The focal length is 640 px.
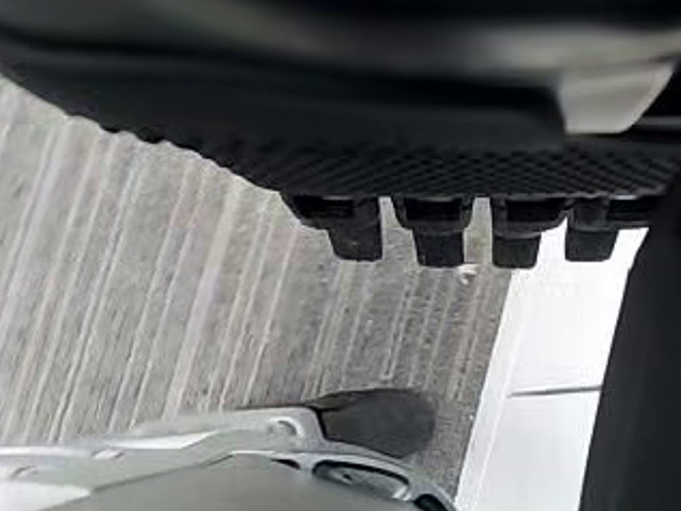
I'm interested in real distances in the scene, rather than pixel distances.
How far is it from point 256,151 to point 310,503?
0.046m

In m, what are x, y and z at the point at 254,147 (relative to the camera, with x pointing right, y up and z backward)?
(-0.009, 0.011, -0.075)

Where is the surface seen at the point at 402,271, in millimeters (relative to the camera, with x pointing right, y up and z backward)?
(62, -15, -634)

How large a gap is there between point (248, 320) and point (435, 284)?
0.181 metres

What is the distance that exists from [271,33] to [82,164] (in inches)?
25.26

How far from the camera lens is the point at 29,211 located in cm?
64.9

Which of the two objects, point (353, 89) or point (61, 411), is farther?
point (61, 411)

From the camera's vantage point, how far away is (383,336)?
2.043ft

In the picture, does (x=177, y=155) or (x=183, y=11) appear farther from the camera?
(x=177, y=155)

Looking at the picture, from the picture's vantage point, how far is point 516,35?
2.01 inches

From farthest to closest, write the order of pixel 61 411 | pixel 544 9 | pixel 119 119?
pixel 61 411
pixel 119 119
pixel 544 9

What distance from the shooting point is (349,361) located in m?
0.619

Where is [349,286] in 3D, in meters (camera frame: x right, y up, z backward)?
(0.010, -0.030, -0.632)

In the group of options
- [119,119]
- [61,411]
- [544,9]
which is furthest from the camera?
[61,411]

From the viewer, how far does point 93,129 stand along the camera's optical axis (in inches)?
26.07

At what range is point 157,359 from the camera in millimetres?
623

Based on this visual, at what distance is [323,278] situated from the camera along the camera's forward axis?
634mm

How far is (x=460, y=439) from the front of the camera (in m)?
0.603

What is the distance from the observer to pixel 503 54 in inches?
2.09

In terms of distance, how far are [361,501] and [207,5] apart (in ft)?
0.207

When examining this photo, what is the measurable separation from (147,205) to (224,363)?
0.160m

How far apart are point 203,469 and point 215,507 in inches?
0.56
